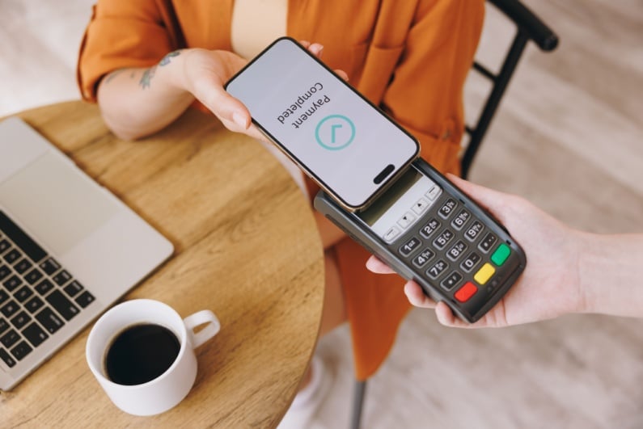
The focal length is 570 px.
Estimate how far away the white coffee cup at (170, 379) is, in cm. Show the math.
Edge pixels: (89, 332), (218, 332)
Real size ≈ 11.8 cm
Size in pixels = 218 − 89 = 129 px
Depth = focal length × real size ÷ size in pixels = 570 × 11.8 ÷ 129 = 52.1 cm
